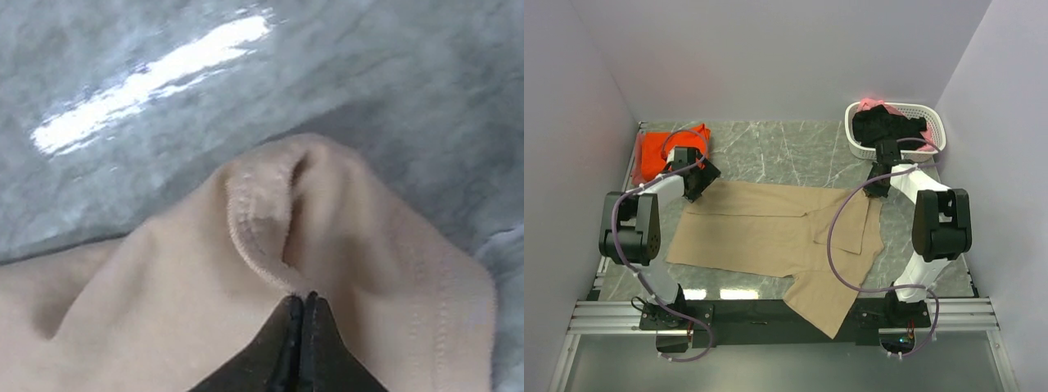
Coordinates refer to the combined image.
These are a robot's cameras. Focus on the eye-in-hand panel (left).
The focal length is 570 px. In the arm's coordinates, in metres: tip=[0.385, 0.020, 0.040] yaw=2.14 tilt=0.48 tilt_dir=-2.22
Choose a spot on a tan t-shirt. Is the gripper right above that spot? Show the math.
Tan t-shirt: pixel (364, 251)
Where the gripper would land: (319, 274)
Error right in the picture ≈ 0.013 m
Error up in the picture ≈ 0.008 m
Picture right, in the arm's axes = (cos(yaw), sin(yaw)) = (cos(2.14), sin(2.14)) = (-0.539, 0.842)
Picture up, in the arm's axes = (-sin(yaw), cos(yaw)) = (-0.842, -0.539)
Move = error right × picture right + error up × picture up = 0.013 × (-0.539, 0.842) + 0.008 × (-0.842, -0.539) = (-0.014, 0.007) m
Goal = tip + move = (0.385, 0.020) + (-0.014, 0.007) = (0.371, 0.027) m
Distance to move = √((-0.014)² + 0.007²) = 0.016 m
Lined up (within 0.02 m)? 0.016 < 0.02, so yes
